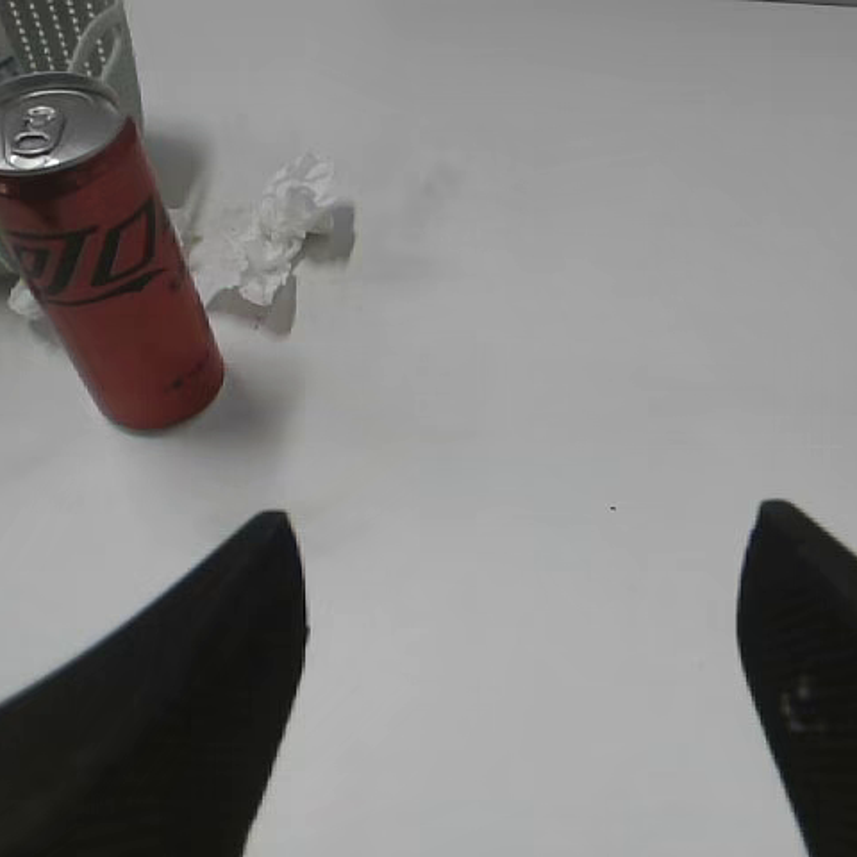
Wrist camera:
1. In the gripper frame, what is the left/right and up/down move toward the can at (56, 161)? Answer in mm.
142 mm left, then 26 mm up
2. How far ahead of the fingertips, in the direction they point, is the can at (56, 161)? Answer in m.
0.182 m
